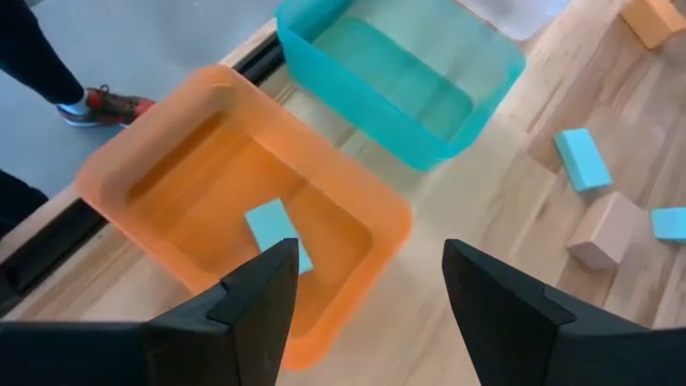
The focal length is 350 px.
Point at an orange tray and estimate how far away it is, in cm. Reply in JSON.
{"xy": [139, 161], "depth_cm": 25.1}
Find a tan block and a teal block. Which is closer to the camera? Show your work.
Tan block: at (602, 229), depth ≈ 28.9 cm
Teal block: at (582, 159), depth ≈ 33.0 cm
Depths: 28.9 < 33.0
Answer: tan block
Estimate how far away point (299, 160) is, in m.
0.291
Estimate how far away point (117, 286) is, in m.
0.249
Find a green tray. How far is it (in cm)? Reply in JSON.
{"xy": [482, 64], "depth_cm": 33.0}
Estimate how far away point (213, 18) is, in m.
1.396
